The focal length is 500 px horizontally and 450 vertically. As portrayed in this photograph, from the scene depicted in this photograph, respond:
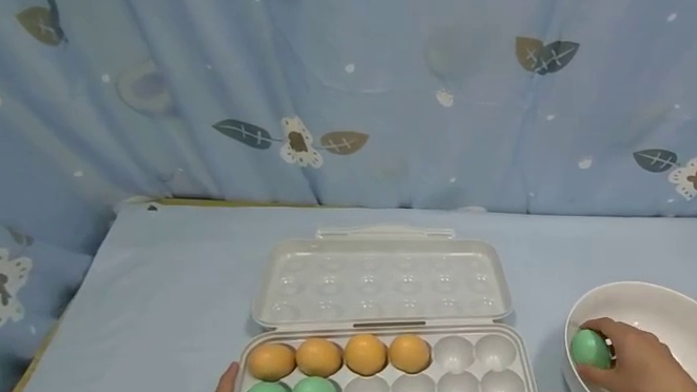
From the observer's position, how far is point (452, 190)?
74.1 centimetres

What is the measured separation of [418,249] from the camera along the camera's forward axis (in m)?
0.685

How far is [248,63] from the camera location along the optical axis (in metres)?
0.619

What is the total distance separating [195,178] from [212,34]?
0.264 m

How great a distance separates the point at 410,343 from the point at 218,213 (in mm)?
368

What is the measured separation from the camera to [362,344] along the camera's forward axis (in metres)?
0.540

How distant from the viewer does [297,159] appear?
2.400 feet

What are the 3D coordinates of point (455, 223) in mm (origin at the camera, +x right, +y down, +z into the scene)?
(165, 47, 760)

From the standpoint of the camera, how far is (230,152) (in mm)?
730

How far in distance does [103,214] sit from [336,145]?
1.096ft

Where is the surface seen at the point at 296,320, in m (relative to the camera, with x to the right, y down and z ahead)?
(-0.057, 0.158, 0.591)

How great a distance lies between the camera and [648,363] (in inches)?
16.50

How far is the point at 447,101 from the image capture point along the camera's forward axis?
0.611 m

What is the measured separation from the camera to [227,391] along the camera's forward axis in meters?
0.504

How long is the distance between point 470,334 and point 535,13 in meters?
0.404

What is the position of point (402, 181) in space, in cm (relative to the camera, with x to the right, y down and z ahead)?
(7.9, -2.4, 72.9)

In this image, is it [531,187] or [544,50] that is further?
[531,187]

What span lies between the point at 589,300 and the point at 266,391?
0.363 meters

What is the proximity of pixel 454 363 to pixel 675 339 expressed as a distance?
26.3 centimetres
